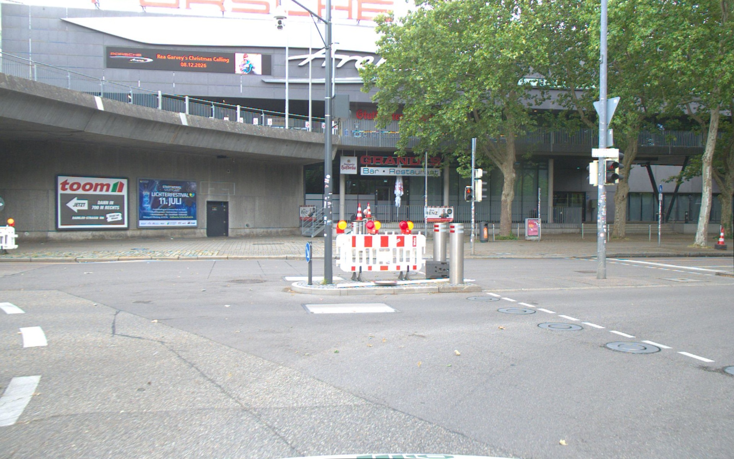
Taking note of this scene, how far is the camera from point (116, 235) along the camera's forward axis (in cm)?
3394

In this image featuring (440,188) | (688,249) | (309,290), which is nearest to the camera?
(309,290)

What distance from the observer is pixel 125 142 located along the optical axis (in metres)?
31.2

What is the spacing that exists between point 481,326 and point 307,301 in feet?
12.1

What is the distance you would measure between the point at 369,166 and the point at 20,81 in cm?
2422

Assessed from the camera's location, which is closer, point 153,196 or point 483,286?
point 483,286

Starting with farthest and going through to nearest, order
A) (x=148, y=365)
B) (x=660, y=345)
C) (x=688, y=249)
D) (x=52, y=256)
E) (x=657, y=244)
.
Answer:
(x=657, y=244)
(x=688, y=249)
(x=52, y=256)
(x=660, y=345)
(x=148, y=365)

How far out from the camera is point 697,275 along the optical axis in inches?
665

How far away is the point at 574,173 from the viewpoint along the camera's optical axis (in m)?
55.7

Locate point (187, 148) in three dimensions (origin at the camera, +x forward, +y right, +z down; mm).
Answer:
(33468, -10053, -4007)

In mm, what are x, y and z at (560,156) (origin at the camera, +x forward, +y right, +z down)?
(45004, 13639, -4834)

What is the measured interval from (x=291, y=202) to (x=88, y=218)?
13.7 m

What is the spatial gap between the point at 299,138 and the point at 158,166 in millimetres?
8285

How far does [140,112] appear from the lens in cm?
2939

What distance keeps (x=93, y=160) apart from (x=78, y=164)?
2.47 ft

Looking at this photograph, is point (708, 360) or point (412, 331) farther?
point (412, 331)

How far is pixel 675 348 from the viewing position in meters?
7.95

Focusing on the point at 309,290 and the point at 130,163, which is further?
the point at 130,163

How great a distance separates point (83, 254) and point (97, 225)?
8.62m

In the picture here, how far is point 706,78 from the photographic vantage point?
30296 mm

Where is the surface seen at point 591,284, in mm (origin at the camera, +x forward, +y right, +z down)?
(14546, 5144, 1324)

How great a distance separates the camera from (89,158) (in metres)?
32.9

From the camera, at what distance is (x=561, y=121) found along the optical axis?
1523 inches
